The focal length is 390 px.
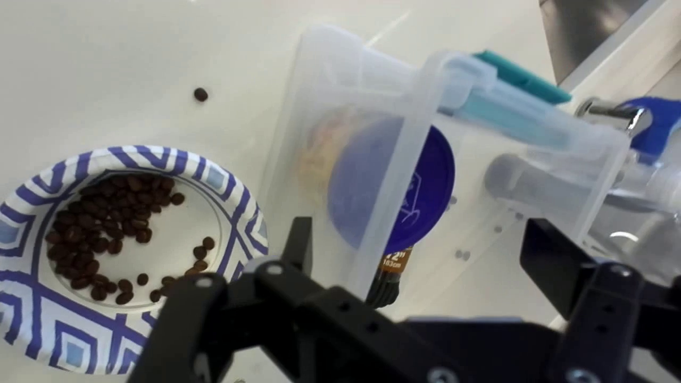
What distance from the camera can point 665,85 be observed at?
481 mm

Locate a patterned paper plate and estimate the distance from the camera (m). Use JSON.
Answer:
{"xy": [175, 228], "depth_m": 0.251}

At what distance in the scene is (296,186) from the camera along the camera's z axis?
29.9 cm

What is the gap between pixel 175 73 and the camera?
0.765 feet

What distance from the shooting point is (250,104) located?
26.1 cm

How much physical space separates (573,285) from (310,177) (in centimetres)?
20.6

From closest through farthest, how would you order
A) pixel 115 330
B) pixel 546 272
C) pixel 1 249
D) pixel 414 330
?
1. pixel 414 330
2. pixel 546 272
3. pixel 1 249
4. pixel 115 330

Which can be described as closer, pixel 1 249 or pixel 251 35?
pixel 1 249

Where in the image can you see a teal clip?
(524, 77)

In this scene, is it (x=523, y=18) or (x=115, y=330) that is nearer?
(x=115, y=330)

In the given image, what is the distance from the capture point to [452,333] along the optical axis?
9.4cm

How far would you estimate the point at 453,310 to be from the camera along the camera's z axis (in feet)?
1.465

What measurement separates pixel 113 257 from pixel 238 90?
13.1cm

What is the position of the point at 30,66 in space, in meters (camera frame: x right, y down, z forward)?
(-0.160, -0.065, 0.200)

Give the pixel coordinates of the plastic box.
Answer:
[400, 180]

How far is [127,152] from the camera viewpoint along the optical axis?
205 mm

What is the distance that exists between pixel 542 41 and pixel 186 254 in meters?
0.362

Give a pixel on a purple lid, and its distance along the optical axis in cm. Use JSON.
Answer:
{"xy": [425, 196], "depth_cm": 24.9}

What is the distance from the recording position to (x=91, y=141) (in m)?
0.224

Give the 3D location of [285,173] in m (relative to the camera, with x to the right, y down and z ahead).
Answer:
(-0.043, -0.015, 0.291)

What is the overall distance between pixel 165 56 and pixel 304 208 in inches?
5.61
